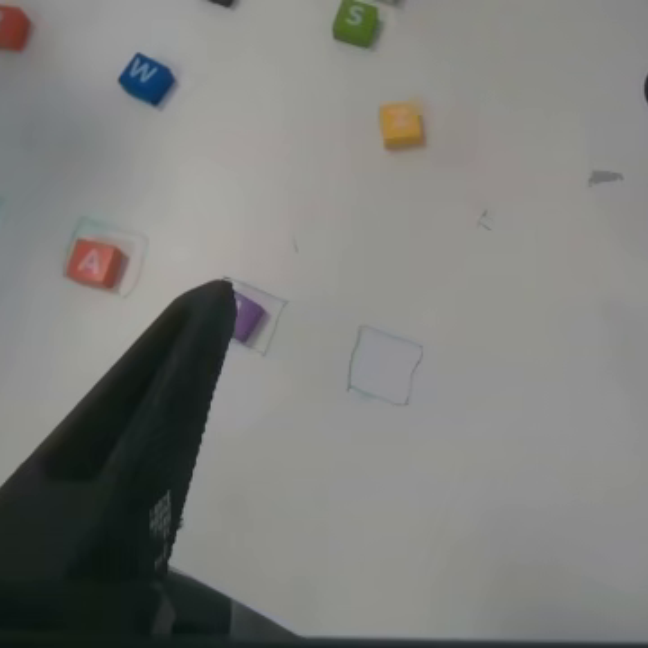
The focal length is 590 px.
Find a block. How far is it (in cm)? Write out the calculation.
Location: (146, 78)
Endpoints: (128, 67), (165, 92)
Apparent span = sqrt((165 - 128)^2 + (92 - 67)^2) = 45 px
True span: about 3.4 cm
Distance = focal length * true span / apparent span = 590 * 3.4 / 45 = 44.6 cm
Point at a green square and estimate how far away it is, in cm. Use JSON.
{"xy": [355, 26], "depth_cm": 47.0}
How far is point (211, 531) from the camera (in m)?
0.410
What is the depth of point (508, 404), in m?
0.435
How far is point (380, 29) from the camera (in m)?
0.488
